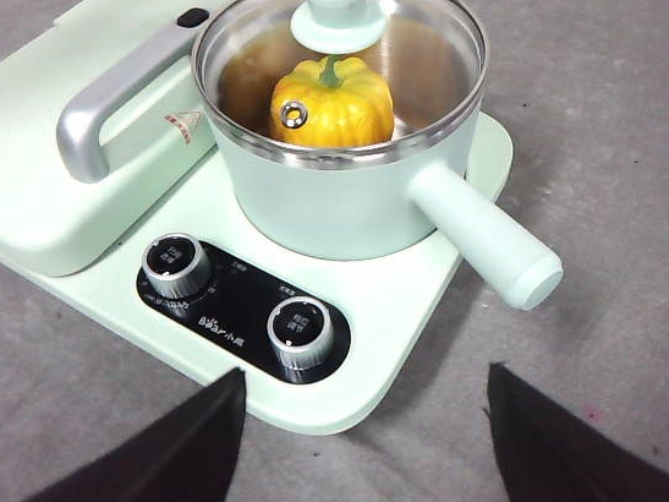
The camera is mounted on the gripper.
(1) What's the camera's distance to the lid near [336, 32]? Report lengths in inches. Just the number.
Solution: 10.7
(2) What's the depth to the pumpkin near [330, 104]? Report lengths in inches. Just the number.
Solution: 13.1
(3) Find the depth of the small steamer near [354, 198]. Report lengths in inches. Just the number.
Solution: 11.0
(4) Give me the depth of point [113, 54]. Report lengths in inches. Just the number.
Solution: 15.8
